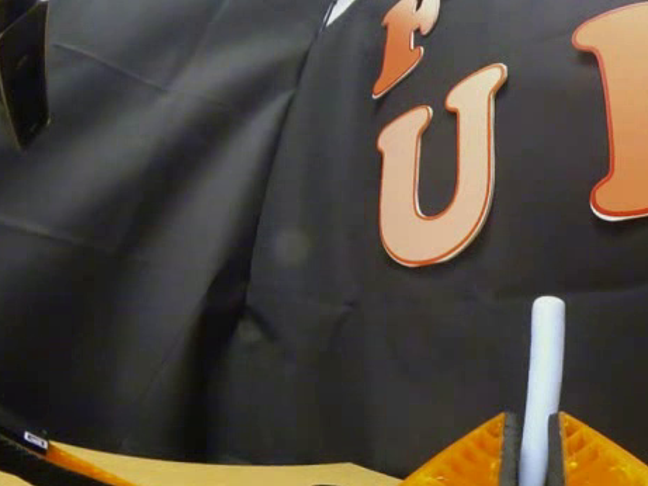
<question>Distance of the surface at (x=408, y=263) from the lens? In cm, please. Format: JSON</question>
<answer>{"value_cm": 69.3}</answer>
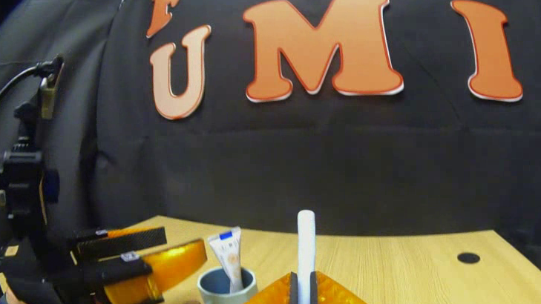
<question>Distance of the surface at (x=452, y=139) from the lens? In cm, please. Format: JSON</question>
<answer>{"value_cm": 40.0}</answer>
